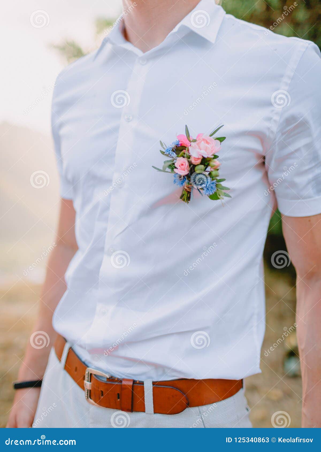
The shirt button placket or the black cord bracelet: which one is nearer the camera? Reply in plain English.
The shirt button placket is nearer the lens.
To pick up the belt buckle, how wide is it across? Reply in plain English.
40 mm wide.
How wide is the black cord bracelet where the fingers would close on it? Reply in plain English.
11 mm, roughly.
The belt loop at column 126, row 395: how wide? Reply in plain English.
18 mm, roughly.
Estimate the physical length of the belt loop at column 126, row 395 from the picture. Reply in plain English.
I'd guess 50 mm.
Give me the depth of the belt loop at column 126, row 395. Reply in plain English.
Estimated at 888 mm.
